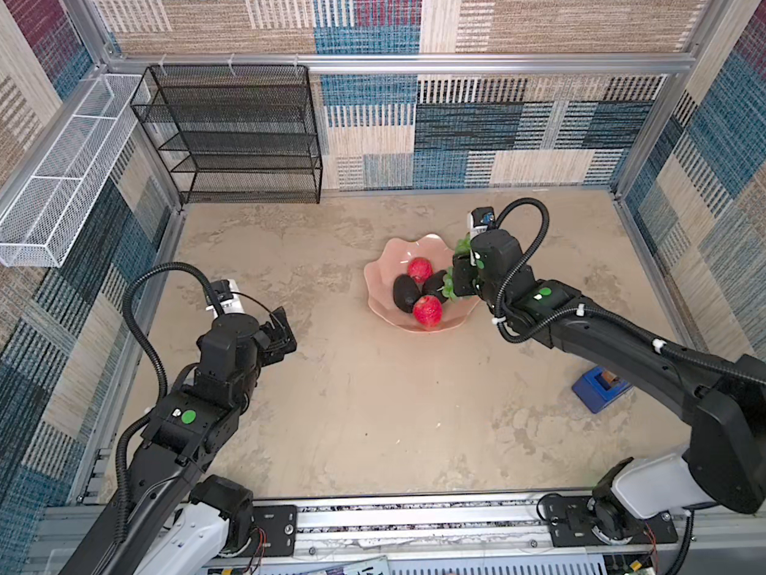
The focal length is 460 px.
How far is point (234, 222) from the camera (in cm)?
118.5
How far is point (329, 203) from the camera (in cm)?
122.5
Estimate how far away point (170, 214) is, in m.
1.264
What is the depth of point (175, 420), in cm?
51.7
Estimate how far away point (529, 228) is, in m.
1.162
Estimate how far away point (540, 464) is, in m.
0.813
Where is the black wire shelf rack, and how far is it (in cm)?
(221, 139), 114.1 cm
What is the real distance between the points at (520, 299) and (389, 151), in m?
0.645
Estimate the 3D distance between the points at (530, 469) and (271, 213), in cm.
81.6
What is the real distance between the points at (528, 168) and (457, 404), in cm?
66.2
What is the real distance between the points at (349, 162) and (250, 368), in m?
0.721
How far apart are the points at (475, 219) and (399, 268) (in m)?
0.317
